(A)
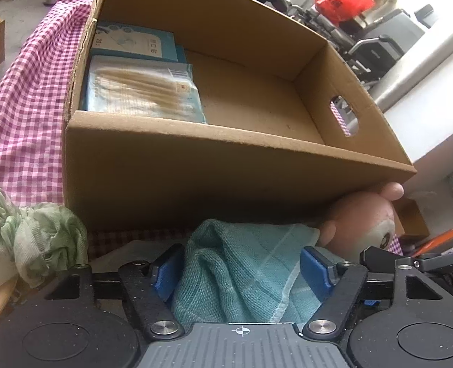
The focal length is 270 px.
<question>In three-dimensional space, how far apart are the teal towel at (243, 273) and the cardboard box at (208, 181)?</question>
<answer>Approximately 5.5 cm.</answer>
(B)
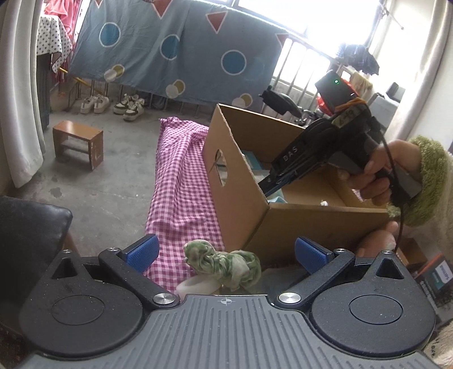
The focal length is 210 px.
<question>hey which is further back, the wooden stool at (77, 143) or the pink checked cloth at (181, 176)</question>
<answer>That would be the wooden stool.</answer>
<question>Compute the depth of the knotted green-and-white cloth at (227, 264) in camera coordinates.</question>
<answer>Somewhere near 19.4 cm.</answer>
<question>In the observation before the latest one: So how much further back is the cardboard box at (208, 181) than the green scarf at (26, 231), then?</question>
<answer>Approximately 5.5 cm.</answer>
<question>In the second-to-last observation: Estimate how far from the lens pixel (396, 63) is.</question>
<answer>I'd estimate 97.0 cm.</answer>
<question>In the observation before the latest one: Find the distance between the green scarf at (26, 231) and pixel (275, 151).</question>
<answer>roughly 13.5 cm</answer>
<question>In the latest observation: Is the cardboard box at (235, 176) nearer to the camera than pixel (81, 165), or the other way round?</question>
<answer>The cardboard box at (235, 176) is nearer the lens.</answer>
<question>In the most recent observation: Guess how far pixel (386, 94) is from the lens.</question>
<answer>I'd say 132.6 cm.</answer>
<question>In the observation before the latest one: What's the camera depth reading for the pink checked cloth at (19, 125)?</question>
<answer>About 17.6 cm.</answer>
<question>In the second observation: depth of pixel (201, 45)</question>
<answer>Around 135.4 cm.</answer>
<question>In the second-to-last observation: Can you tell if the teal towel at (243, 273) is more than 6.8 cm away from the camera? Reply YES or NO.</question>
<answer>YES.</answer>
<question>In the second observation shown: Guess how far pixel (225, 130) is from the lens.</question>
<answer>Looks like 31.6 cm.</answer>
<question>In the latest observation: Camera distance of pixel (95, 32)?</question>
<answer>109.1 cm, roughly.</answer>
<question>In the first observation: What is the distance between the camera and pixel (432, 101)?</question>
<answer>About 76.9 cm from the camera.</answer>
